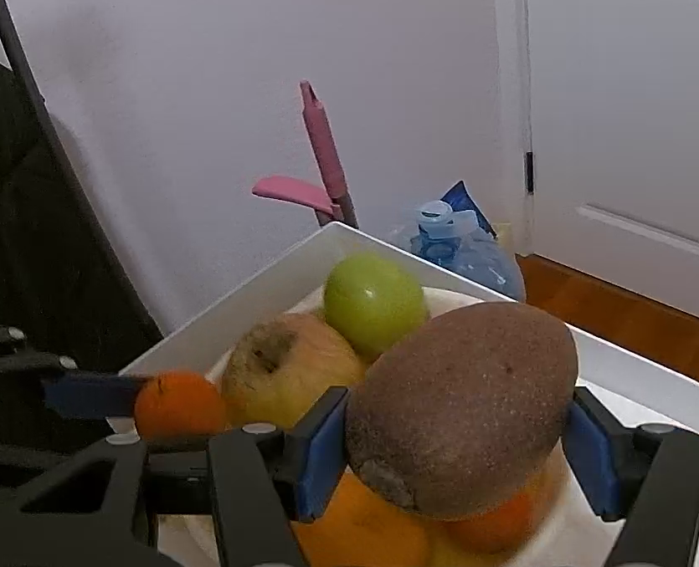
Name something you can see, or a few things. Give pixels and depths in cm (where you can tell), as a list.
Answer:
- tangerine (180,405): 22.4 cm
- brown kiwi (459,411): 11.6 cm
- blue water jug (463,248)

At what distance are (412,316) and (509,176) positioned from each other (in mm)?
1187

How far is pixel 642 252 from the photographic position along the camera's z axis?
127.3cm

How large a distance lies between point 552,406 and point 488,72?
1238mm

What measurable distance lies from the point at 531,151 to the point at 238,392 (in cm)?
121.2

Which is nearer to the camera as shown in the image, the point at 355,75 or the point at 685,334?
the point at 355,75

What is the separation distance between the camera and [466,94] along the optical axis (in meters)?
1.225

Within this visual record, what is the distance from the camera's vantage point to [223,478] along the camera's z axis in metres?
0.085

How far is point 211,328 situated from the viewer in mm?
374

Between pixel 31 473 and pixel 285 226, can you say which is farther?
pixel 285 226

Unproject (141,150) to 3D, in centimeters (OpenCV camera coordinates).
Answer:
(-28.1, -17.2, 78.9)

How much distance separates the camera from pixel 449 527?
245mm

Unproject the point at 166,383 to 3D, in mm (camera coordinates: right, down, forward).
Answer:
(-71, 38, 230)

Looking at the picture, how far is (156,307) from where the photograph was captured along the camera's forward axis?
0.896 m

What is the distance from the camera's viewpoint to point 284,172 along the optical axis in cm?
97.8

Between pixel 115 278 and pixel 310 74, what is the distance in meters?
0.496

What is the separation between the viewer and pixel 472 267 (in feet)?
3.125

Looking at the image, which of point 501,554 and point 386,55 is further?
point 386,55
